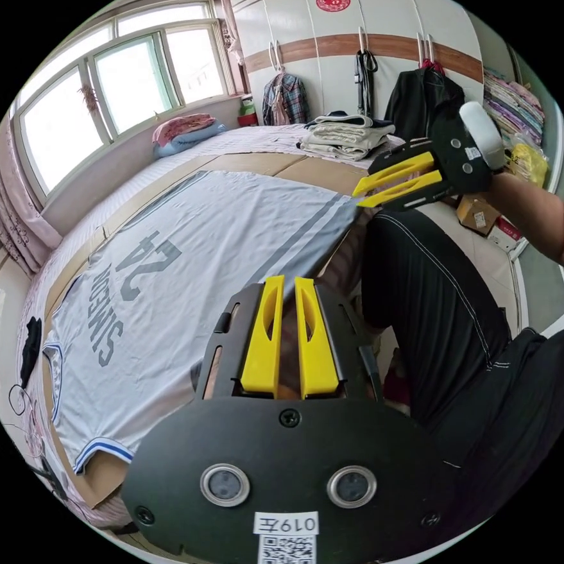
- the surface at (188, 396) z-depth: 21.7 cm
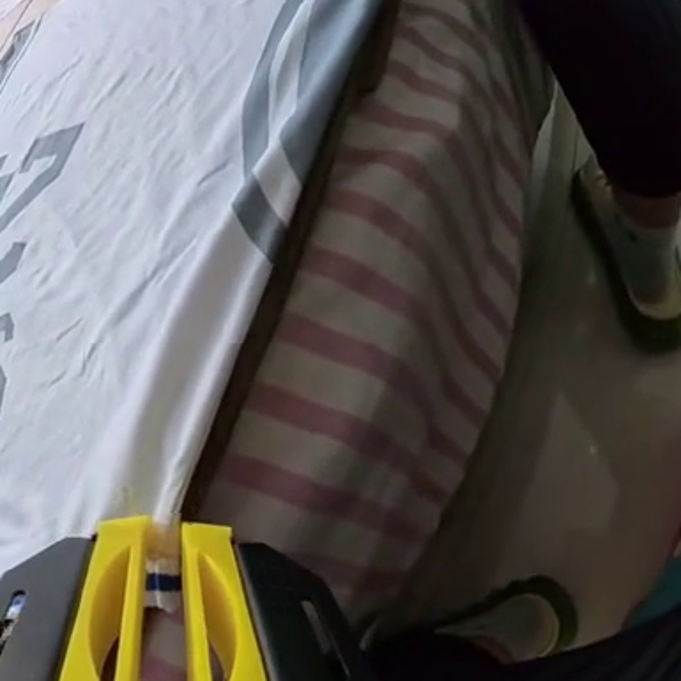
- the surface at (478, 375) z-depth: 51.7 cm
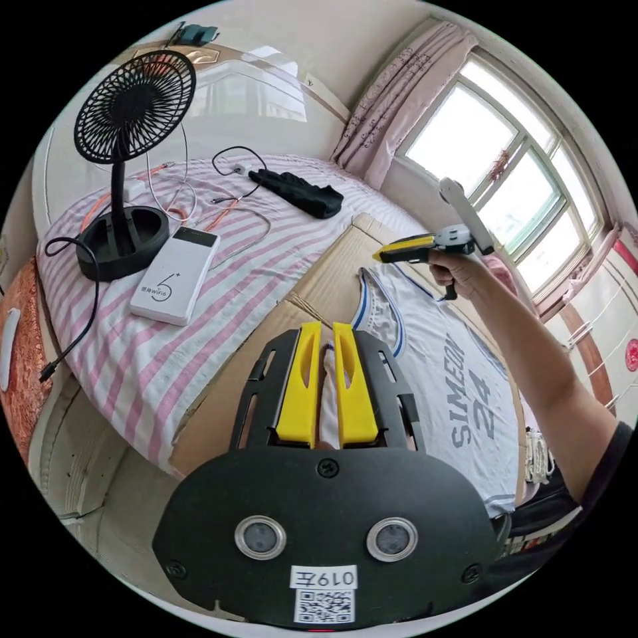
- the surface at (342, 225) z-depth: 75.7 cm
